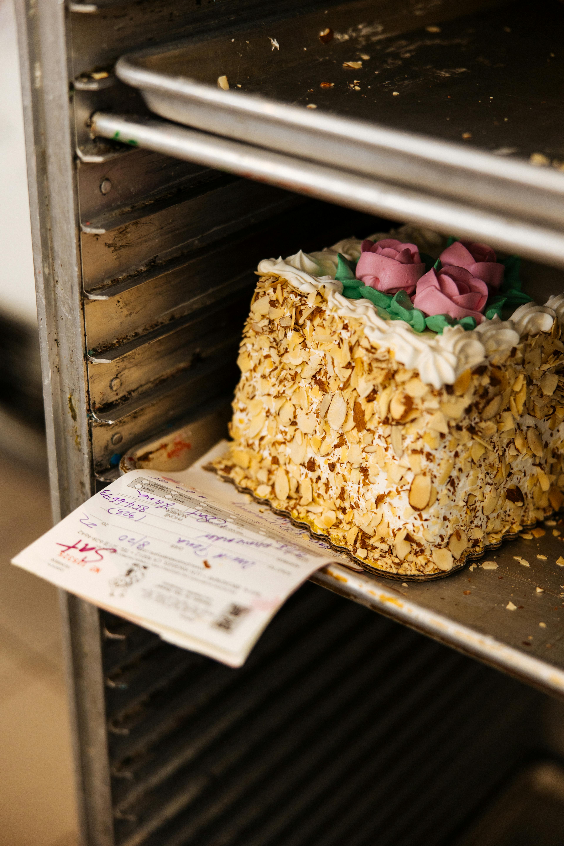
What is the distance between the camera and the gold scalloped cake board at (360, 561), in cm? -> It's roughly 69.7 cm from the lens.
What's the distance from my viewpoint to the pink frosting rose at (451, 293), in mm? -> Estimated at 681 mm.
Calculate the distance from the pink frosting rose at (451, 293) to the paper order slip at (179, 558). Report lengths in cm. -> Estimated: 21.4 cm.
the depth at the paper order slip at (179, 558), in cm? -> Roughly 65.8 cm.
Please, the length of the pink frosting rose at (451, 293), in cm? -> Roughly 4.0 cm at its longest.
